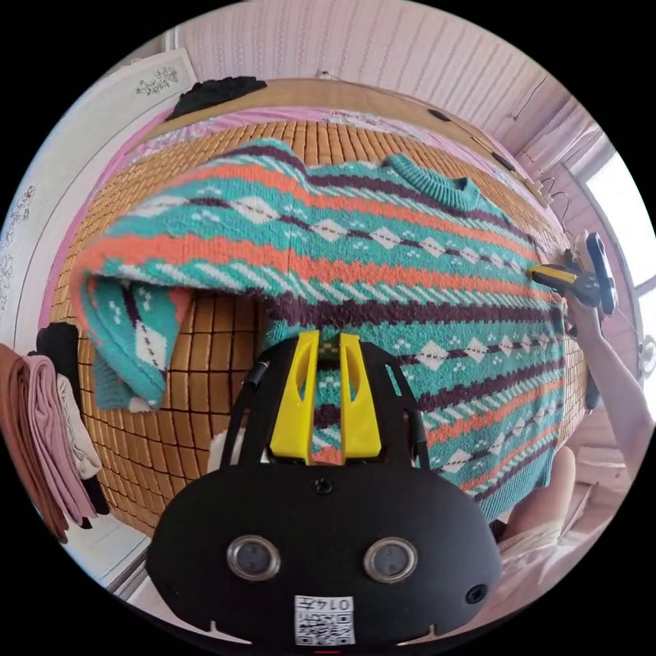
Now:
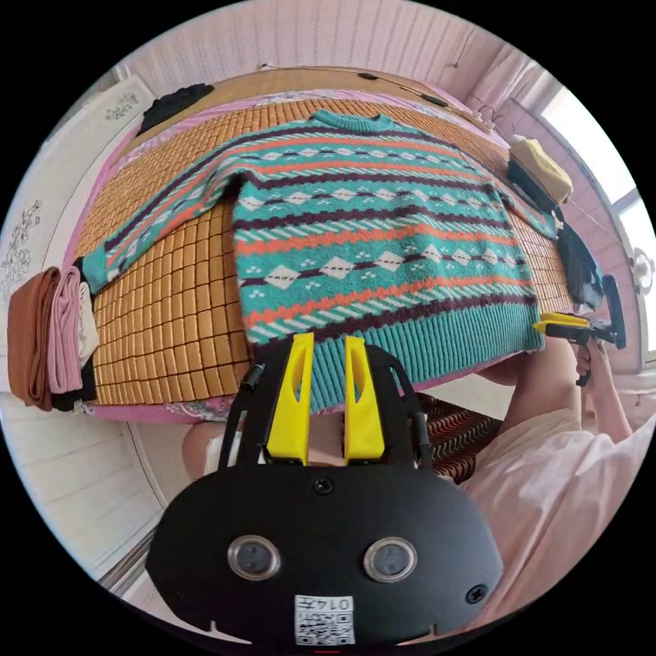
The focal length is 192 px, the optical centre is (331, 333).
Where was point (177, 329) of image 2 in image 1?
hidden
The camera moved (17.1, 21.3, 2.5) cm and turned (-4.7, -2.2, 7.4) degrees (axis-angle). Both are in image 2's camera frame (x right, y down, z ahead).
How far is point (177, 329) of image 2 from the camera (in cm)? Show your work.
Same point in image 1: hidden, so can't triangulate
Depth by eye ≈ 21.6 cm
